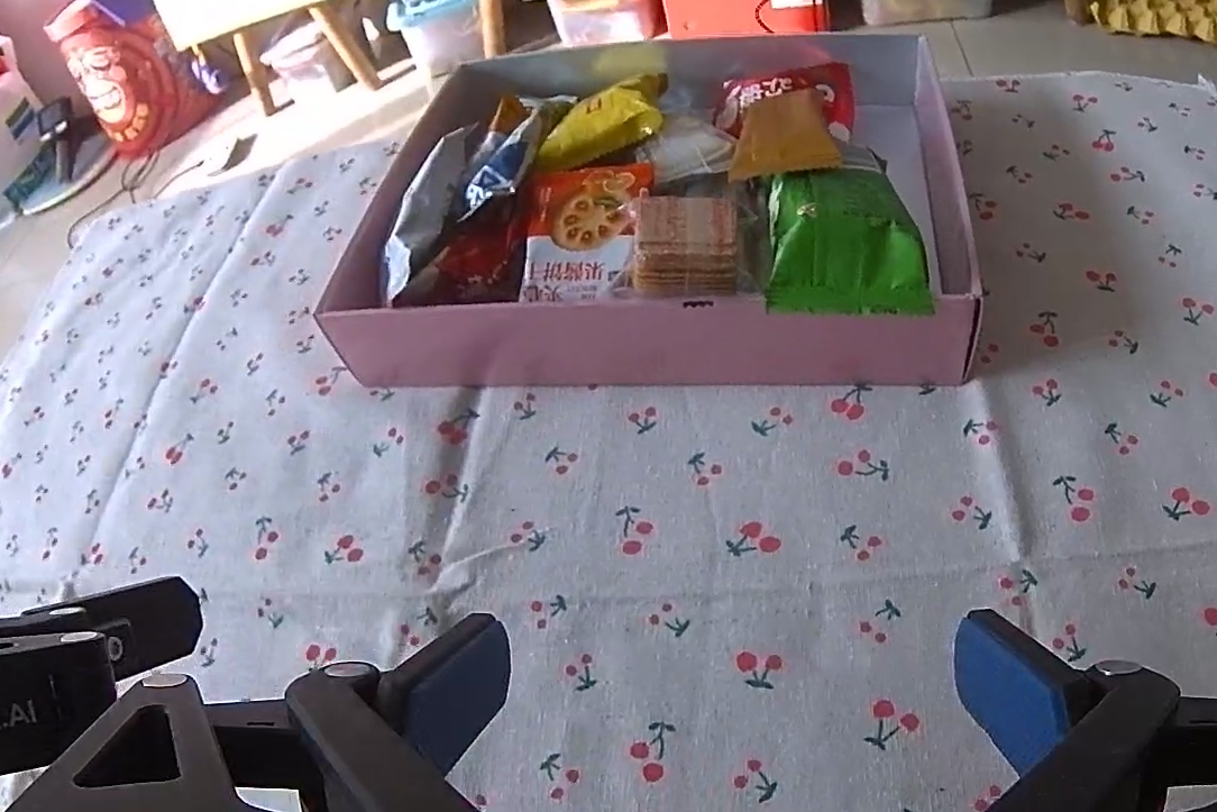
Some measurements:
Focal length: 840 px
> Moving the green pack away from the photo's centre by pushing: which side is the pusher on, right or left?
Left
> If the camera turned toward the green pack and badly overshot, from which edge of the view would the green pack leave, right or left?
Left
